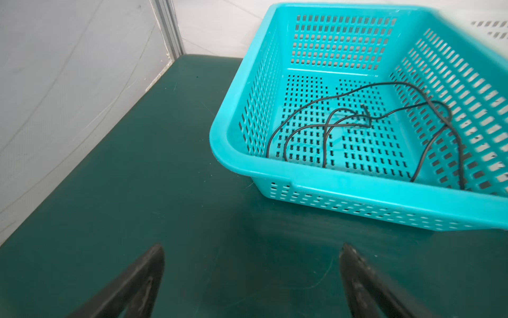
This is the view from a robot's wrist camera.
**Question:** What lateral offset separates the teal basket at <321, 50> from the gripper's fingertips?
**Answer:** right by 0.143 meters

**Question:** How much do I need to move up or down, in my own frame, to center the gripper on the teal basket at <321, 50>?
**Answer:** up by 0.098 meters

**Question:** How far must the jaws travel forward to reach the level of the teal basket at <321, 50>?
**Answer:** 0.330 meters

